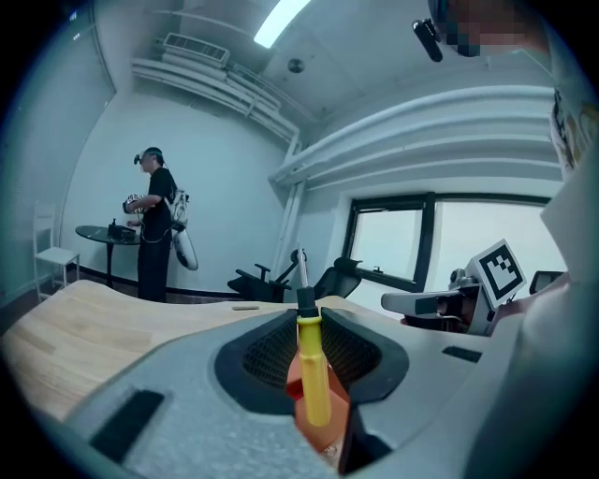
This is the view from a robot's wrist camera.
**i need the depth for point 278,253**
Approx. 6.4 feet

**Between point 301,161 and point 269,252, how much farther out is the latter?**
Approx. 2.4 feet

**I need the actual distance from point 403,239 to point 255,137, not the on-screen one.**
Approx. 8.2 feet

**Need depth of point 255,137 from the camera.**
Approx. 6.3 feet

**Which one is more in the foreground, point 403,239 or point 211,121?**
Point 403,239

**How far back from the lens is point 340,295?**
Approx. 3.6 feet

